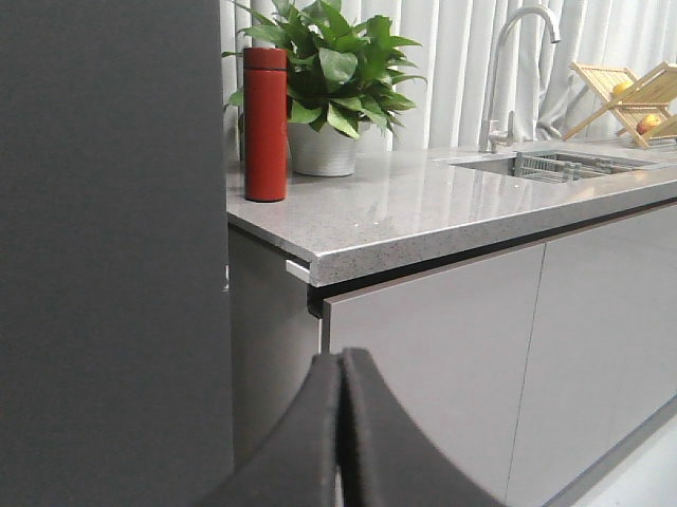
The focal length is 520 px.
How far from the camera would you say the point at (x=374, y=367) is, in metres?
0.101 metres

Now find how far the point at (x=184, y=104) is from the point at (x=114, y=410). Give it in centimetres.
27.5 centimetres

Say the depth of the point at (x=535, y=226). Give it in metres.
0.965 metres

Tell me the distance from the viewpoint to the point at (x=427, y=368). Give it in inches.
33.6 inches

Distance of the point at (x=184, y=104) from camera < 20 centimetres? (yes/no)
no

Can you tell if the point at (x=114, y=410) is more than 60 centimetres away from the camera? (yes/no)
no

